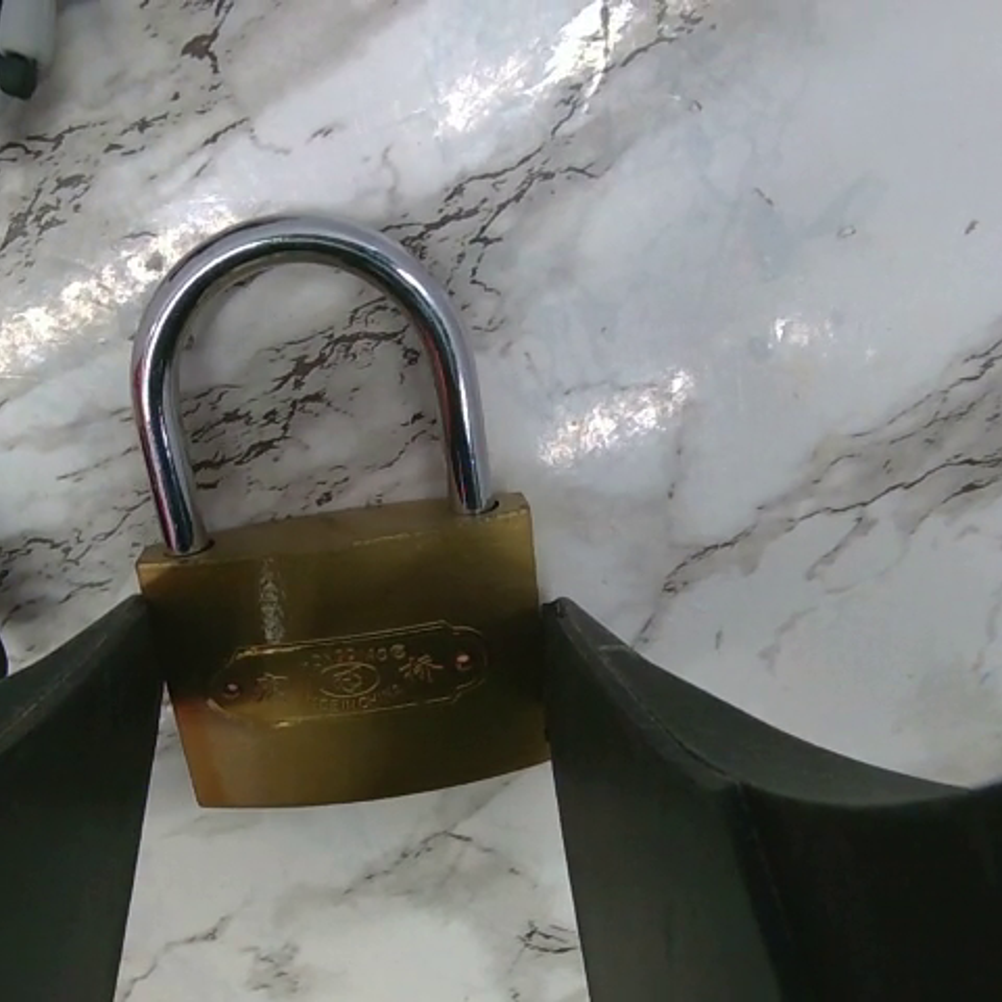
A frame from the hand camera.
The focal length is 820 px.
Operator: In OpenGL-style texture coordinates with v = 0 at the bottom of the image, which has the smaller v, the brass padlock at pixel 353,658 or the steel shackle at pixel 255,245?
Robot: The brass padlock
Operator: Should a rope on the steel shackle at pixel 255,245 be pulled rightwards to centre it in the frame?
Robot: Yes
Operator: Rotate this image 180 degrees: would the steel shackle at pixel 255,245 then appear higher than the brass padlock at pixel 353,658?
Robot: No
